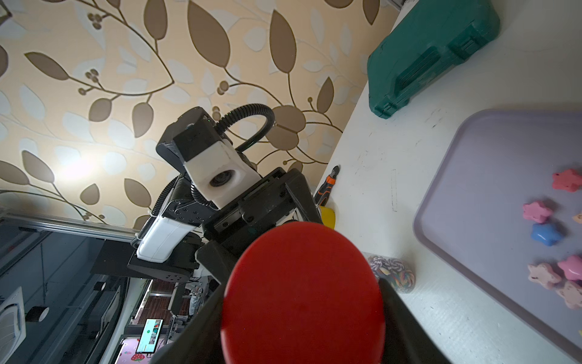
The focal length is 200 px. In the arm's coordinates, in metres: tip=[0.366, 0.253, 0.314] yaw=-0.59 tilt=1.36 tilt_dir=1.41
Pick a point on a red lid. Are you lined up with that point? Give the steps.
Red lid: pixel (302, 293)
Where the gripper would land if it went straight down: (297, 294)
Gap right in the image ≈ 0.011 m
Gap up in the image ≈ -0.001 m
Image right, in the arm's axes = (cos(yaw), sin(yaw)) = (cos(-0.59), sin(-0.59)) = (0.831, -0.556)
Image up, in the arm's axes = (-sin(yaw), cos(yaw)) = (0.556, 0.831)
Move = gap right × image right + gap up × image up = 0.011 × (0.831, -0.556) + (-0.001) × (0.556, 0.831) = (0.009, -0.007) m
Goal = tip + move = (0.366, 0.253) + (0.009, -0.007) = (0.375, 0.246) m
Length of the move = √(0.009² + (-0.007)²) = 0.011 m
Lined up (within 0.02 m)? 0.011 < 0.02, so yes
